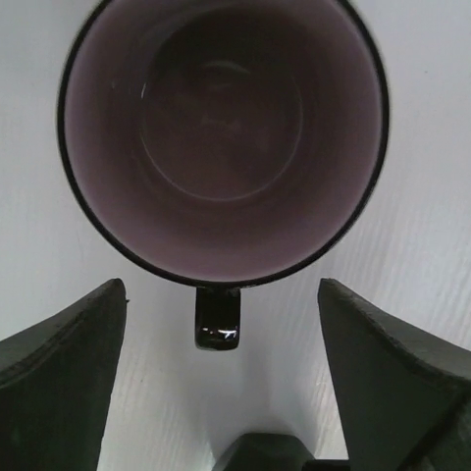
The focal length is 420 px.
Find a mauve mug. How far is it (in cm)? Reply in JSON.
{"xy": [223, 107], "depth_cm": 19.1}
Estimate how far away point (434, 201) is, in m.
0.21
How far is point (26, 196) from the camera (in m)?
0.20
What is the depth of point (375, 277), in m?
0.22
